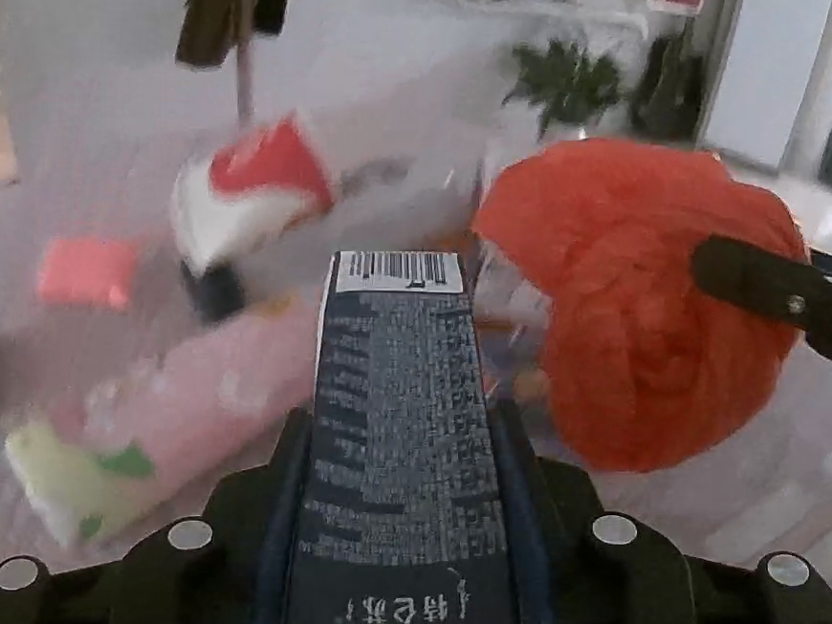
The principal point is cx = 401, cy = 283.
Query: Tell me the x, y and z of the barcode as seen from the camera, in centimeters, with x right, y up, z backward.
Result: [-0.1, 0.1, -15.8]
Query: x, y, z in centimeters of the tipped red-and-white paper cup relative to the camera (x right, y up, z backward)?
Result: [-6.6, 3.3, -24.9]
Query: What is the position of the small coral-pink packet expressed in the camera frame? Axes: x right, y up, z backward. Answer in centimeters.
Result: [-16.6, 0.4, -27.8]
